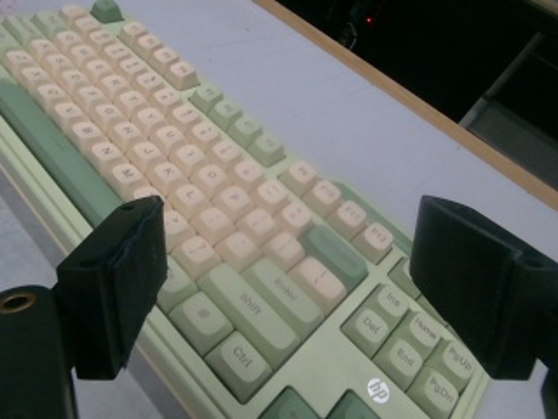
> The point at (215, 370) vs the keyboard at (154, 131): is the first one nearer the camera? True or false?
true
